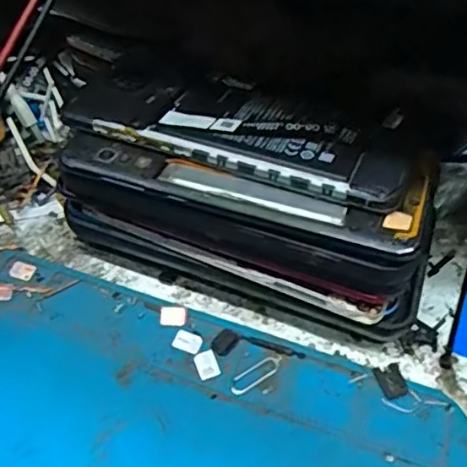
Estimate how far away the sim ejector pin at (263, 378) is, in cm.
26.2
